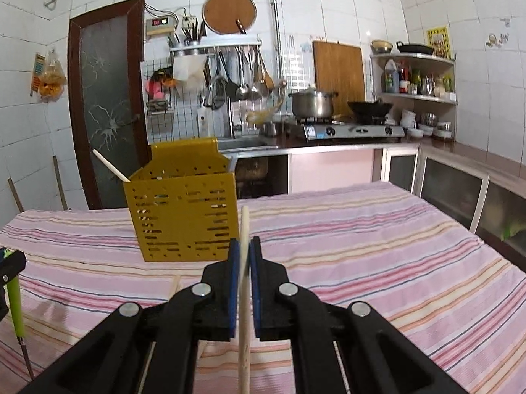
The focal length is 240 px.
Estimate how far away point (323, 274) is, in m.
0.275
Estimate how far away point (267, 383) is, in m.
0.146
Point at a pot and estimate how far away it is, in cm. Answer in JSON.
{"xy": [310, 103], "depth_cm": 120.6}
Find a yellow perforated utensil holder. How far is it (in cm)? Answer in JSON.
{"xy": [181, 199], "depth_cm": 30.1}
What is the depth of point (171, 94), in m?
1.456
